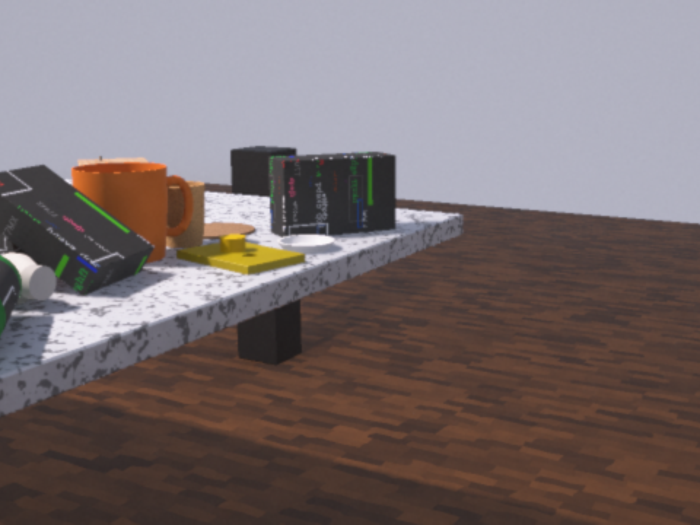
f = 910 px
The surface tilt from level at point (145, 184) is 89 degrees.
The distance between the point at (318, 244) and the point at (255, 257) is 118 millimetres.
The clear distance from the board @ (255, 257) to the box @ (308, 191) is 70 millimetres.
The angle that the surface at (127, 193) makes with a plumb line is 2 degrees.
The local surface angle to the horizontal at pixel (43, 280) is 90 degrees.
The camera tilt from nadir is 77 degrees.
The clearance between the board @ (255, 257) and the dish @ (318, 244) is 17 millimetres.
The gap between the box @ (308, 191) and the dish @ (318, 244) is 29 millimetres.
